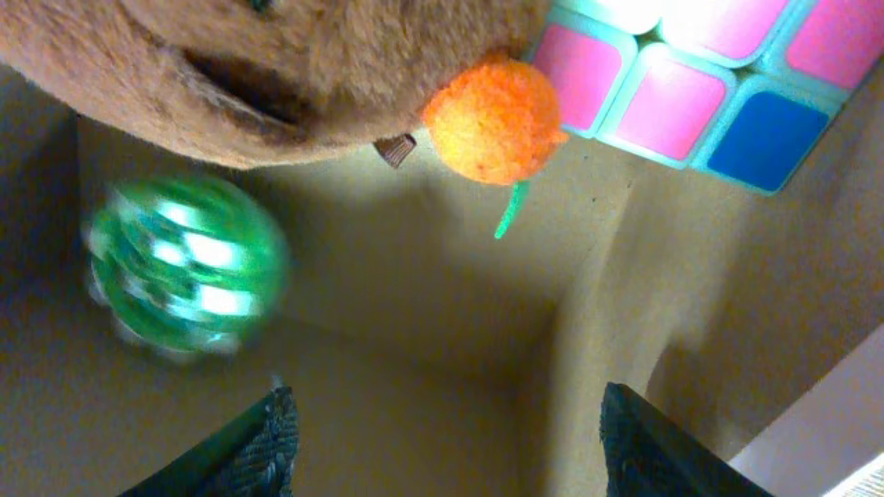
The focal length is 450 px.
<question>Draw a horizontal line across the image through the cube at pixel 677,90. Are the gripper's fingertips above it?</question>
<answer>No.</answer>
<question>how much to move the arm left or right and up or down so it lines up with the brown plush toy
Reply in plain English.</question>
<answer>3.0 centimeters left and 6.6 centimeters up to line up with the brown plush toy.</answer>
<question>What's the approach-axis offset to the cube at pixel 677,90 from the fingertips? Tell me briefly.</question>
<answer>Roughly 1.2 centimeters ahead of the tips.</answer>
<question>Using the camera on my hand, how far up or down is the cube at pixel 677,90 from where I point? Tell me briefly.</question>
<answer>6.3 centimeters up.</answer>
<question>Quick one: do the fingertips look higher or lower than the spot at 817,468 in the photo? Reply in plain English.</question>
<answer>In the photo, the fingertips appear higher than the spot at 817,468.</answer>
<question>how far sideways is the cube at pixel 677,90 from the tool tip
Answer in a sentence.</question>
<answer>It comes to 4.3 centimeters right.</answer>
